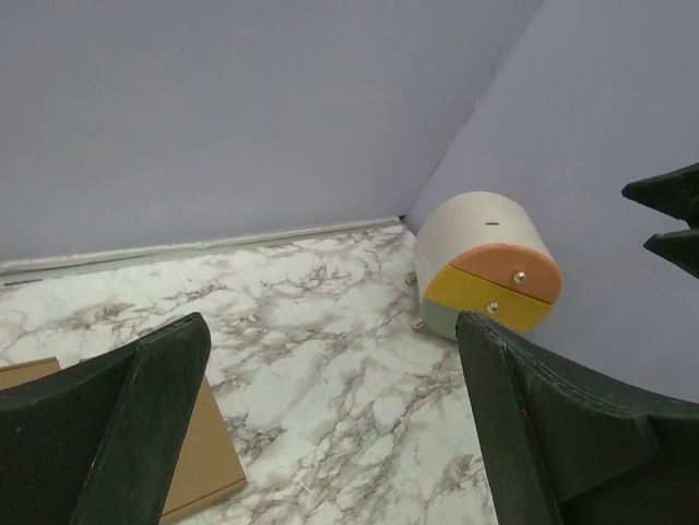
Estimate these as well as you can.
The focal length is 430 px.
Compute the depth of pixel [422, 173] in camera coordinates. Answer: approx. 101.5 centimeters
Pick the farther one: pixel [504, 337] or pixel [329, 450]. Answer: pixel [329, 450]
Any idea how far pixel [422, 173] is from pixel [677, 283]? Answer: approx. 54.9 centimeters
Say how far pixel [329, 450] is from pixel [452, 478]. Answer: approx. 19.8 centimeters
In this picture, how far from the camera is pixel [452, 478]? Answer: approx. 63.1 centimeters
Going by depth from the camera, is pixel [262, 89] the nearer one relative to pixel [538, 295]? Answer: yes
